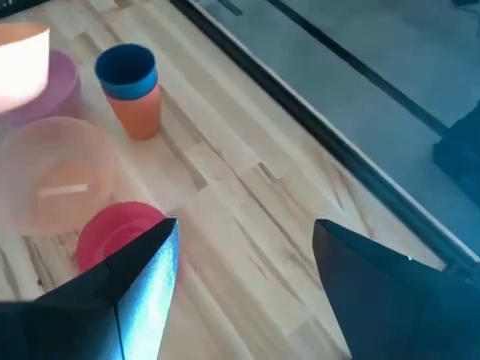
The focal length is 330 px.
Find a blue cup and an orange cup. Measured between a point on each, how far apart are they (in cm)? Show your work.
Blue cup: pixel (127, 69), depth ≈ 45.4 cm
Orange cup: pixel (139, 114), depth ≈ 45.4 cm
Difference across the image ≈ 6.6 cm
Depth difference = 45.4 − 45.4 = 0.0 cm
Straight-line distance = √(difference across the image² + depth difference²) = √(6.6² + 0.0²) = 6.6 cm
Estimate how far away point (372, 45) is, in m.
1.81
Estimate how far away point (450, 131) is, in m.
1.31
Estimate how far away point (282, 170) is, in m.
0.49
